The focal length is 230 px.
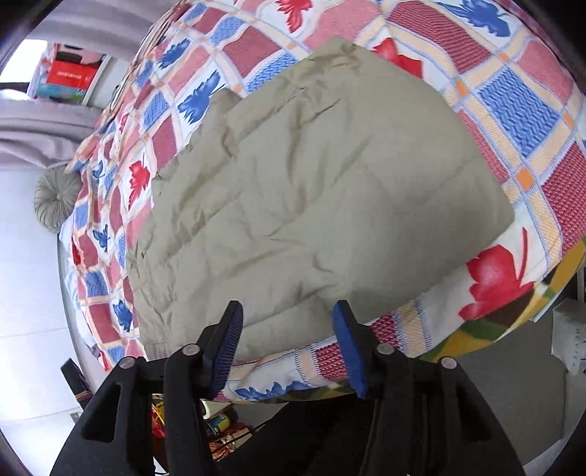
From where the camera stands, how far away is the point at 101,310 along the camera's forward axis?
57.4 centimetres

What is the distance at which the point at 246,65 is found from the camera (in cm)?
30.7

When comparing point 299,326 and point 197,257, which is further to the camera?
point 197,257

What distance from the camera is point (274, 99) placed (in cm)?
21.5

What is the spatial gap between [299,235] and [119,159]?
70.6 centimetres

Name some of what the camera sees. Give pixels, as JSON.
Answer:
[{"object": "round grey cushion", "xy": [55, 200]}]

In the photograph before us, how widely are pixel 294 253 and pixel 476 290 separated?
0.159m

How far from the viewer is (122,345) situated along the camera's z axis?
0.588m

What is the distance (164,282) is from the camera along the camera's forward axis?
0.982 ft

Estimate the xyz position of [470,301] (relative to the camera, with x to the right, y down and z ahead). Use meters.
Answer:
(0.147, 0.041, 0.133)

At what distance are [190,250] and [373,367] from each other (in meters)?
0.242

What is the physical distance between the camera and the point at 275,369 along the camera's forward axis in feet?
0.832

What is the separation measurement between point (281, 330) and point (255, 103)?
25.2 centimetres

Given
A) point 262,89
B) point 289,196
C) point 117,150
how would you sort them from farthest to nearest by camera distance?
point 117,150 → point 262,89 → point 289,196

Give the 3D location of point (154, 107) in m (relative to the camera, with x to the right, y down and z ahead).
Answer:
(-0.368, -0.398, 0.456)

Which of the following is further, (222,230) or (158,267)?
(158,267)

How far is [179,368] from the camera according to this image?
6.5 cm

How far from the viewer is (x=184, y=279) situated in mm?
264
